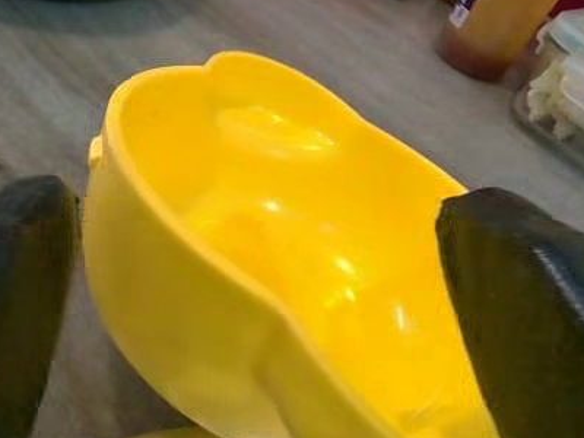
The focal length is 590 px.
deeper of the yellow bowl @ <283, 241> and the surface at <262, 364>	yellow bowl @ <283, 241>
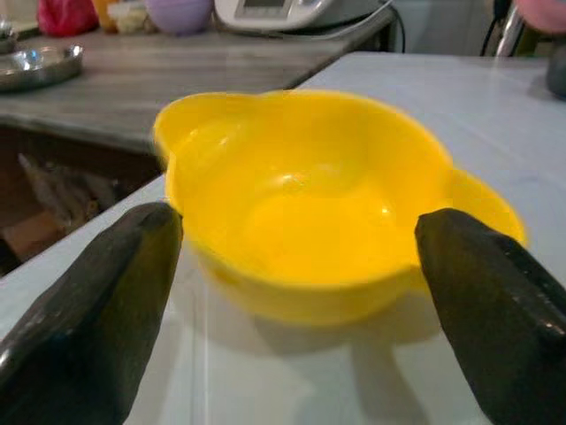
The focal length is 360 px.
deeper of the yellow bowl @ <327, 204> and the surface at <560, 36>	surface at <560, 36>
